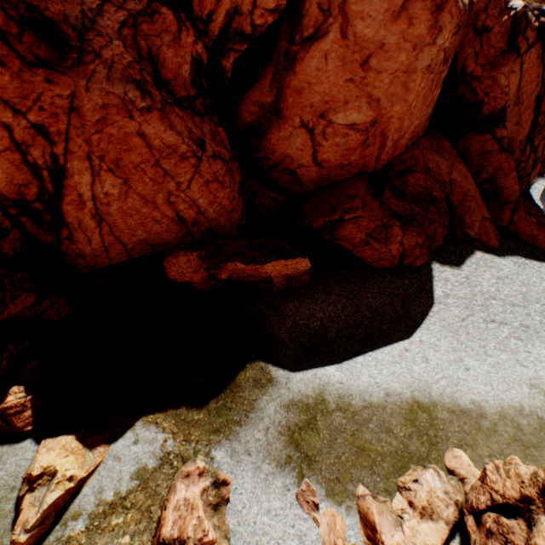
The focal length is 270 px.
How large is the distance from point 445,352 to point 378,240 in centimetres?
596

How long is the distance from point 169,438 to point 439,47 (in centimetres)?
2114

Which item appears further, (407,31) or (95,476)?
(407,31)

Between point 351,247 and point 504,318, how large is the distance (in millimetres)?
7742

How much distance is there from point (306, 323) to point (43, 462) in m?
9.20

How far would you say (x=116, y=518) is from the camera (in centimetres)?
722

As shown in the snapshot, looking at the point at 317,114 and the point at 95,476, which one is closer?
the point at 95,476

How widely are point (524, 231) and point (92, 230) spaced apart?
25715 millimetres

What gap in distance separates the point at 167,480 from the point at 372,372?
7.66 m

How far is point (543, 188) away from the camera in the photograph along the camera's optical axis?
92.9 ft

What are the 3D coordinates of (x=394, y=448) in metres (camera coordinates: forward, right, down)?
(8.62, 3.86, 5.56)

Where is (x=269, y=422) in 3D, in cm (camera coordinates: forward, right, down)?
(905, -10, 499)

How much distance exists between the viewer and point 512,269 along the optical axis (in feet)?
50.6

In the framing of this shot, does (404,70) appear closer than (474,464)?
No

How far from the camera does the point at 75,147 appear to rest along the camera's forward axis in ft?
34.2

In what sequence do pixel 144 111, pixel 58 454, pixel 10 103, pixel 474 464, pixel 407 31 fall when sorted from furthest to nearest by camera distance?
pixel 407 31
pixel 144 111
pixel 10 103
pixel 474 464
pixel 58 454

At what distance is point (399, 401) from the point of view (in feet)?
31.5

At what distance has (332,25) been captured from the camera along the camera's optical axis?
42.3ft

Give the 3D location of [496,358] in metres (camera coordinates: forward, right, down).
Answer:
(11.17, 9.16, 3.51)

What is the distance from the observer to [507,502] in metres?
6.60

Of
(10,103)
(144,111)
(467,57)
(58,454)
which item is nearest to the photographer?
(58,454)

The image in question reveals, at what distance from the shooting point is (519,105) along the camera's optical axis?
19828 millimetres

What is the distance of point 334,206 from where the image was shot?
48.7ft
